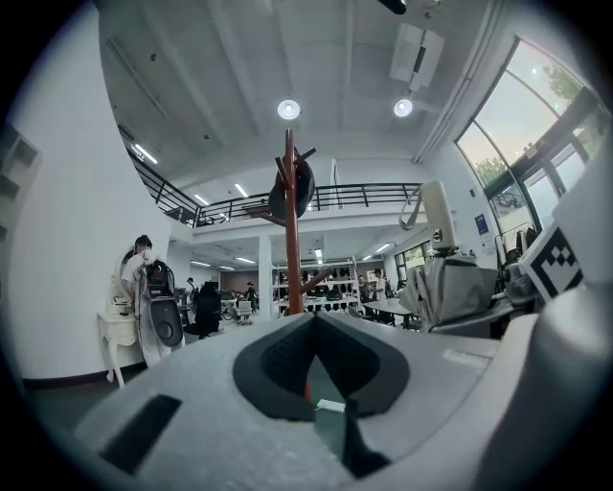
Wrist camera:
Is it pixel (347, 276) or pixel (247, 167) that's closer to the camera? Pixel (347, 276)
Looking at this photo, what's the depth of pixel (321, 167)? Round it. 4.5 metres
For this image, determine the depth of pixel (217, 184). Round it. 4.7 metres
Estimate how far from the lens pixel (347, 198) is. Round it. 3.7 metres
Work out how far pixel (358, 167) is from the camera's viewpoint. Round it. 4.1 metres
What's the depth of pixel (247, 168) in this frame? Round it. 4.2 metres
